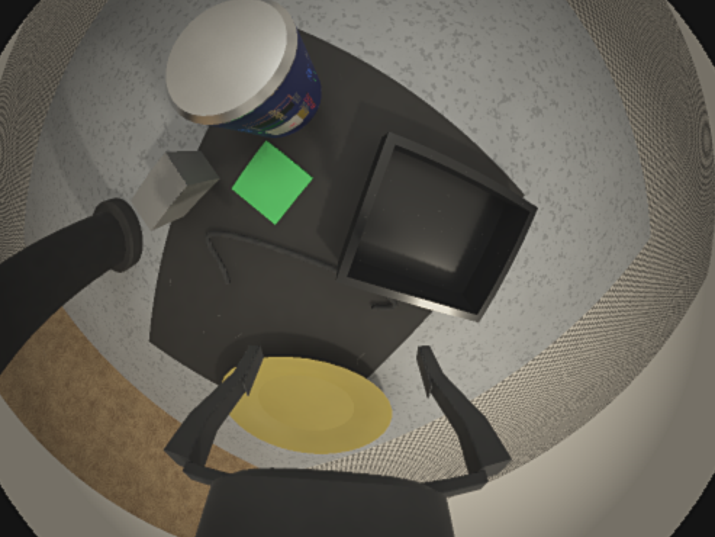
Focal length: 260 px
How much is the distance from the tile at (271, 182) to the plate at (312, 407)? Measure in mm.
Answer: 295 mm
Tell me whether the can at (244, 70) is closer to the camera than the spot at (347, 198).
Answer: yes
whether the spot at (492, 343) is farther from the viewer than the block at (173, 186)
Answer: yes
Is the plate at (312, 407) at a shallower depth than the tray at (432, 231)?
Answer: no
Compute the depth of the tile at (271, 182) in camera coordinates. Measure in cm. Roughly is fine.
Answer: 20 cm
